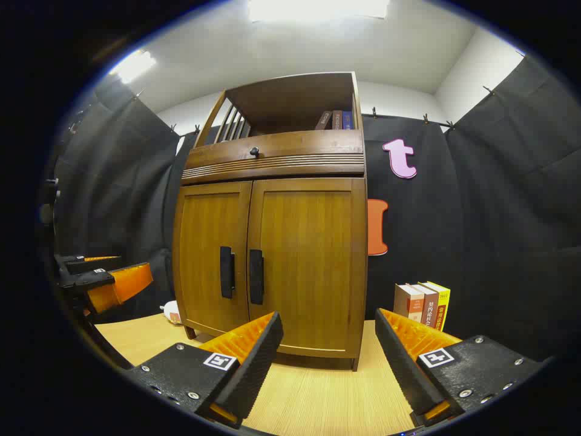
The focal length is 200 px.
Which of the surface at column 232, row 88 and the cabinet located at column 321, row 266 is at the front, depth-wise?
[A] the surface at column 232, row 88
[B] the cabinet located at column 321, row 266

B

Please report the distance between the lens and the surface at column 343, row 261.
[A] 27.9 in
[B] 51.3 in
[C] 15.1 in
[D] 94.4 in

C

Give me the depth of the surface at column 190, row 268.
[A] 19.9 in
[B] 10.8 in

A

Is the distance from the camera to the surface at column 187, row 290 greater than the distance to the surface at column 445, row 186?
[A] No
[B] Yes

A

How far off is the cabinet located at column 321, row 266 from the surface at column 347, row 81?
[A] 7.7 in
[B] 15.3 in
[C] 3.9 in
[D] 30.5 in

D

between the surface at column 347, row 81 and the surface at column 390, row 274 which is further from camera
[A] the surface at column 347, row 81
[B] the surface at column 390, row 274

B

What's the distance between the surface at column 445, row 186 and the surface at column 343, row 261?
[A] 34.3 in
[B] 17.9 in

A

